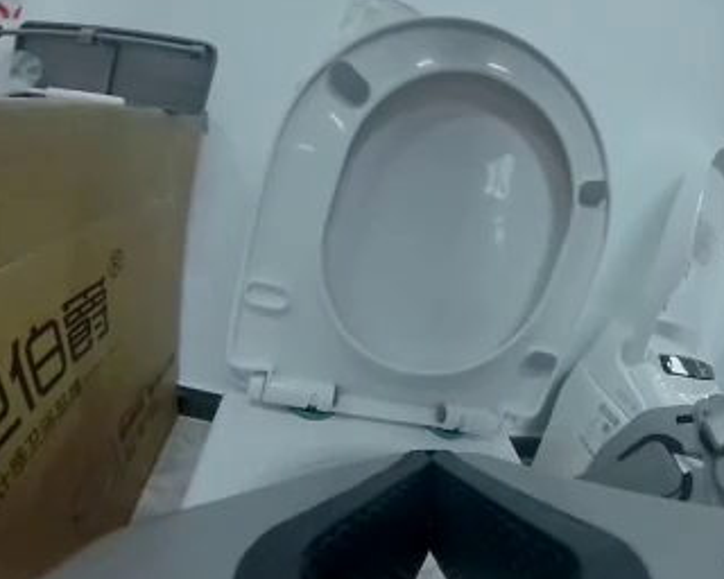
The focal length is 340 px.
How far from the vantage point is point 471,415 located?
1.215 ft

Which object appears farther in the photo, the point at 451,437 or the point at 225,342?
the point at 225,342

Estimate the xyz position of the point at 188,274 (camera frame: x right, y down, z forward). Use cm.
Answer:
(-33.1, -2.7, 63.7)

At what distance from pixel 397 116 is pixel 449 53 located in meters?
0.076

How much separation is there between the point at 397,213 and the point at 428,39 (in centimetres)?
16.3

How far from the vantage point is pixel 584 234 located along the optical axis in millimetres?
315

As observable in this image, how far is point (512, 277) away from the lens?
0.333 m

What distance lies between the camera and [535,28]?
1.568 ft

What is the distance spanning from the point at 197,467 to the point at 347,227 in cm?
25.0

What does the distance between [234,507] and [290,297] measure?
0.796ft

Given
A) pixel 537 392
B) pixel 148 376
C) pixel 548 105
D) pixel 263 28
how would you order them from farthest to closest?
pixel 148 376 > pixel 263 28 > pixel 537 392 > pixel 548 105

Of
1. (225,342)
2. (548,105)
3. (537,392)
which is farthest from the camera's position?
(225,342)

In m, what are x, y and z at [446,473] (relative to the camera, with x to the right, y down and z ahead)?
(0.024, 0.055, 0.092)

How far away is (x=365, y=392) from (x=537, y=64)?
1.267 ft

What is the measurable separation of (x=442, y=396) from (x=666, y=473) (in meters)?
0.237

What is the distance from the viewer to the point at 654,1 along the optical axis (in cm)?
42.7

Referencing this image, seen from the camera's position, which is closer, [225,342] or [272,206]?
[272,206]

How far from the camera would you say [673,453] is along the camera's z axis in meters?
0.172

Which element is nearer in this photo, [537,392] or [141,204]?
[537,392]

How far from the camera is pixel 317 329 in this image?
0.328 metres

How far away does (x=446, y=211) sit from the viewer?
315mm

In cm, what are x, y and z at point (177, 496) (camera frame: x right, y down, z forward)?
(-37.4, 40.2, 59.6)

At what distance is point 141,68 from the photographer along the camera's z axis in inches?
13.72
